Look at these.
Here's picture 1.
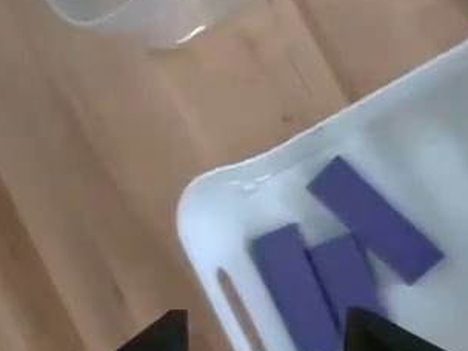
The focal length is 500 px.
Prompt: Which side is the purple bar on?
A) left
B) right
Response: B) right

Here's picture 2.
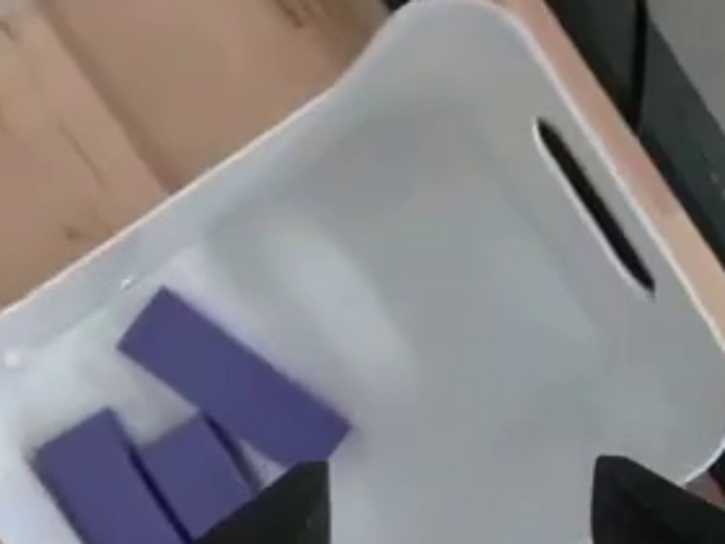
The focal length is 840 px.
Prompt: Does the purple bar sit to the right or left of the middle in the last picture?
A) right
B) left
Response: B) left

